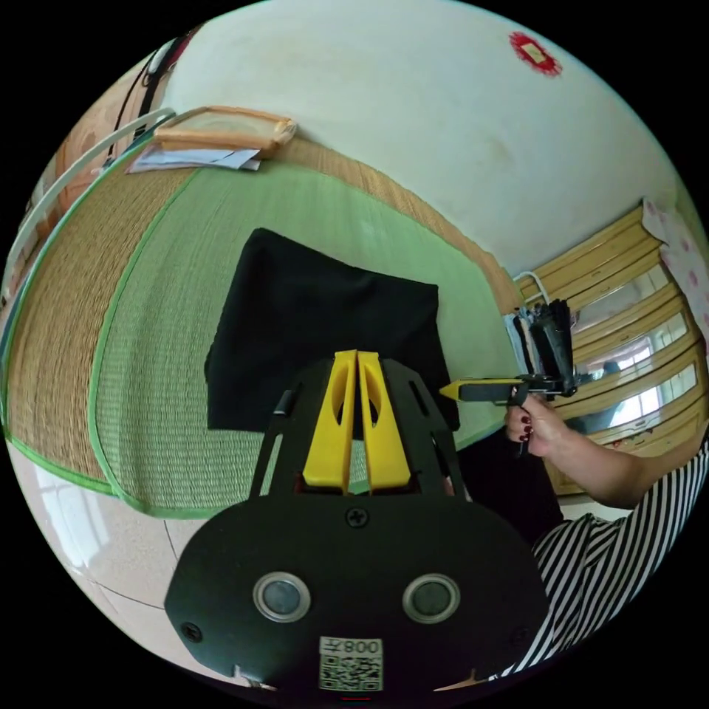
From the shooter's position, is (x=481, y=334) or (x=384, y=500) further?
(x=481, y=334)

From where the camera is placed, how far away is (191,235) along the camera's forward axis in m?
0.25

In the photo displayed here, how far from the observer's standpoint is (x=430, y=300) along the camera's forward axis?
49.5cm

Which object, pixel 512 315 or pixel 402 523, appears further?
pixel 512 315

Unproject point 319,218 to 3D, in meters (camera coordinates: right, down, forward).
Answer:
(-0.094, -0.345, 0.424)

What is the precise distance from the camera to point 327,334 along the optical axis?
0.31 meters

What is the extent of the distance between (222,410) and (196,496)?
11.7cm

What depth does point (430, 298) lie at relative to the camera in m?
0.50

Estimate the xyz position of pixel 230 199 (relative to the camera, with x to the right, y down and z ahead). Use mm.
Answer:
(-275, -349, 312)

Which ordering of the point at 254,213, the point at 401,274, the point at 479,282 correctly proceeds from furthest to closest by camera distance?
the point at 479,282 → the point at 401,274 → the point at 254,213

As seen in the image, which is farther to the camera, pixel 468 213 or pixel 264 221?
pixel 468 213

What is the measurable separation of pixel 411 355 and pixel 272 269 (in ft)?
0.96

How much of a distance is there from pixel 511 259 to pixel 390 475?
7.137ft

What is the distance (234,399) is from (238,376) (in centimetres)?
2.8

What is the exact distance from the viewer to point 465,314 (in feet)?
2.12

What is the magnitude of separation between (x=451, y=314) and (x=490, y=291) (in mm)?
645

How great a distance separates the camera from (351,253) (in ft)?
1.43

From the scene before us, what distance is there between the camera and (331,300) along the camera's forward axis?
326 millimetres

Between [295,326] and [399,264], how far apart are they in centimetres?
37.0

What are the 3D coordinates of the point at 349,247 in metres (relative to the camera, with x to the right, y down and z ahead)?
(-0.021, -0.264, 0.438)

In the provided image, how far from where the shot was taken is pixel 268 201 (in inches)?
14.27

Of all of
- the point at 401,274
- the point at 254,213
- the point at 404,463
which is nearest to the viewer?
the point at 404,463

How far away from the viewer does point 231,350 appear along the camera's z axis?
0.22 meters
